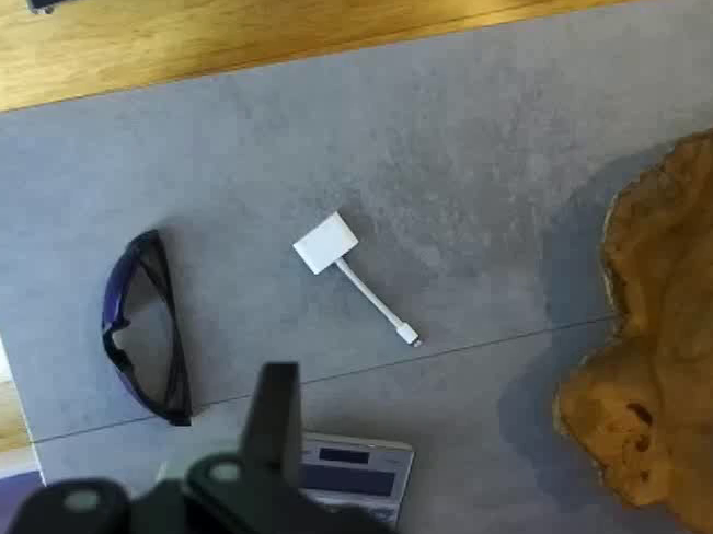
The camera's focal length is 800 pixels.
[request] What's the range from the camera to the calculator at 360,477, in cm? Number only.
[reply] 58.5
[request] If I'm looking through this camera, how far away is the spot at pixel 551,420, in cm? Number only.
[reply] 61.7
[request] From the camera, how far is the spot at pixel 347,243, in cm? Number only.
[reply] 56.2
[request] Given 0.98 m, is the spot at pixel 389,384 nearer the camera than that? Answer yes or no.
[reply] yes
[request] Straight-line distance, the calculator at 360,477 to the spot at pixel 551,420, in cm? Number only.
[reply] 15.6
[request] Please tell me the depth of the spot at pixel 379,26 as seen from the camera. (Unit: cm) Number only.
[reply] 131.9
